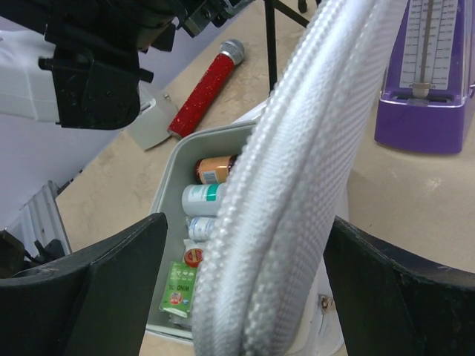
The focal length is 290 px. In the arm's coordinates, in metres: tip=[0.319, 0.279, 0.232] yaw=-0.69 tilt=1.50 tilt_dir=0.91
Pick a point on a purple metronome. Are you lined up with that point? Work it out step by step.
Purple metronome: pixel (433, 89)
Going straight down, the gripper lands at: (330, 305)
Error right in the image ≈ 0.149 m
Error up in the image ≈ 0.167 m
Image right, in the arm's axes = (cos(yaw), sin(yaw)) = (cos(-0.69), sin(-0.69)) = (0.771, -0.637)
Image up, in the arm's axes = (-sin(yaw), cos(yaw)) = (0.637, 0.771)
Move = error right × image right + error up × image up = 0.149 × (0.771, -0.637) + 0.167 × (0.637, 0.771) = (0.221, 0.034) m
Target = tip + move = (0.319, 0.279) + (0.221, 0.034) = (0.540, 0.313) m
Distance to move = √(0.221² + 0.034²) = 0.224 m
Lined up (within 0.02 m)? 0.224 ≥ 0.02, so no
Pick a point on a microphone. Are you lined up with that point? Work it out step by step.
Microphone: pixel (208, 85)
Going straight down, the gripper lands at: (330, 305)
Error right in the image ≈ -0.146 m
Error up in the image ≈ 0.388 m
Image right, in the arm's axes = (cos(yaw), sin(yaw)) = (cos(-0.69), sin(-0.69)) = (0.771, -0.637)
Image up, in the arm's axes = (-sin(yaw), cos(yaw)) = (0.637, 0.771)
Move = error right × image right + error up × image up = -0.146 × (0.771, -0.637) + 0.388 × (0.637, 0.771) = (0.135, 0.392) m
Target = tip + move = (0.319, 0.279) + (0.135, 0.392) = (0.454, 0.671) m
Distance to move = √(0.135² + 0.392²) = 0.415 m
Lined up (within 0.02 m)? 0.415 ≥ 0.02, so no
